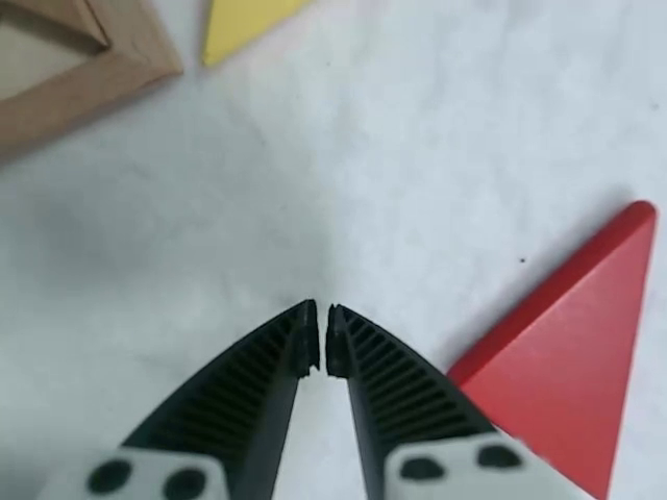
Along the camera's depth axis, how much farther is the surface at (193, 285) than the surface at (430, 20), in millimetres? -> 22 mm behind.
please estimate depth for the yellow triangle @ (242, 26)
Report lengths in millimetres. -> Close to 102 mm.
how far away is the surface at (335, 294) from the camera in this shot
Report lengths in millimetres. -> It's about 129 mm away.
Depth estimate for the surface at (408, 432), please. Report lengths in millimetres. -> About 83 mm from the camera.
Give me the range from the camera to the surface at (361, 54). Report lengths in millimetres. -> Somewhere near 108 mm.
Check: the surface at (232, 202) nearer than 50 mm to camera? (Y/N) -> N
From the camera, how far is the surface at (433, 111), in millimetres? -> I'd estimate 113 mm.
